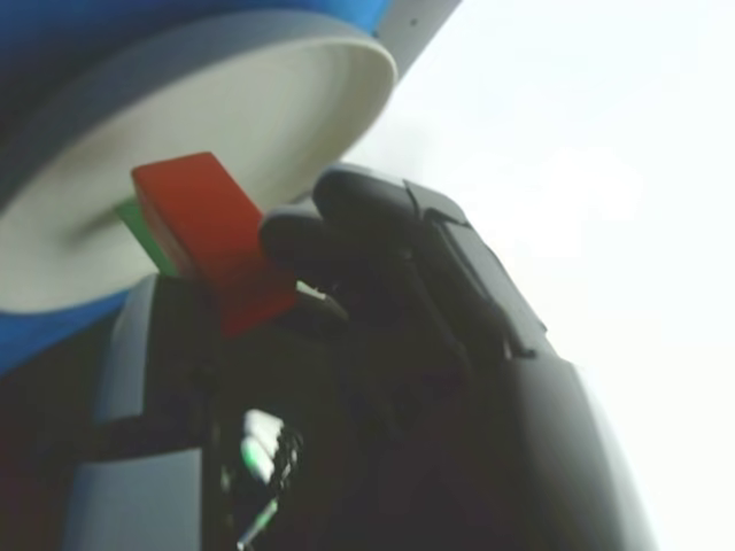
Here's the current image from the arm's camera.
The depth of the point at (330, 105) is 20.7 cm.
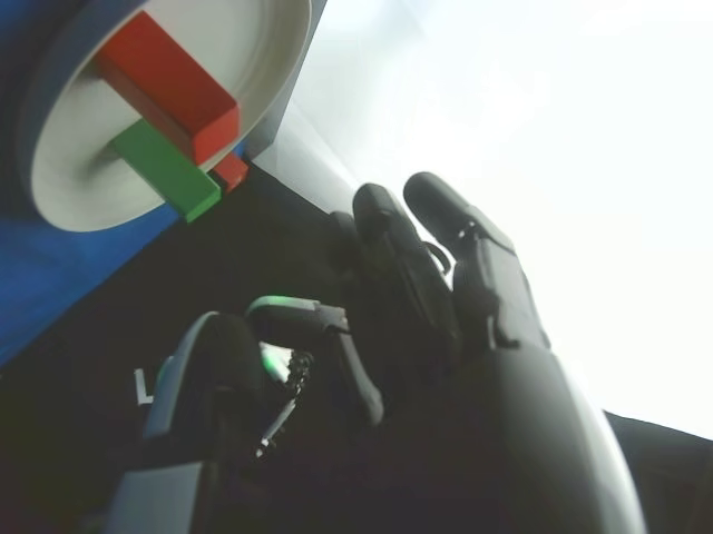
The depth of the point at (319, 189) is 55.0 cm.
